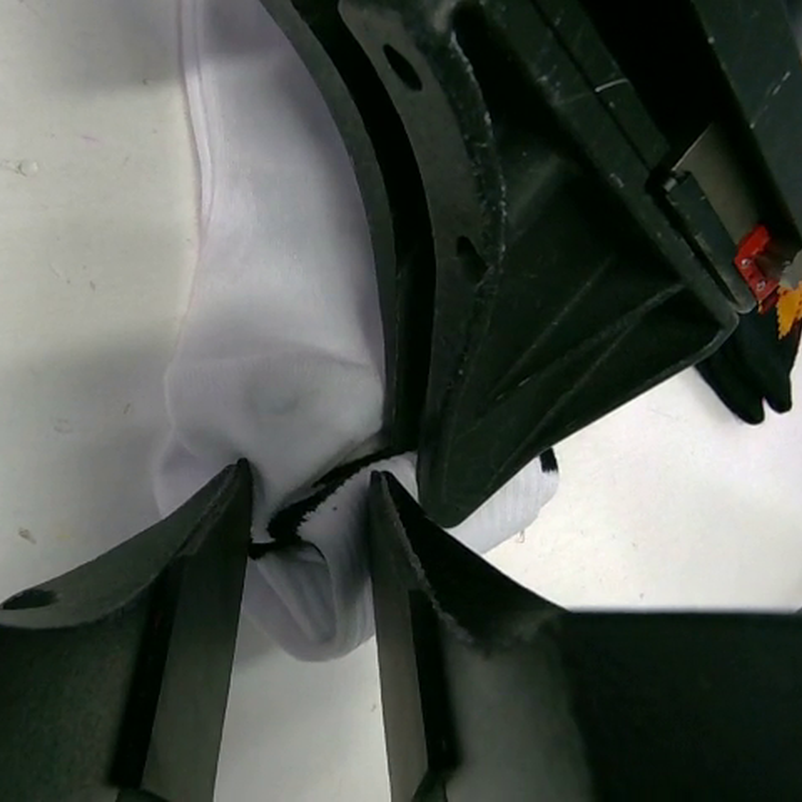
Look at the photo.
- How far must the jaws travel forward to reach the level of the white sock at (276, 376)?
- 2cm
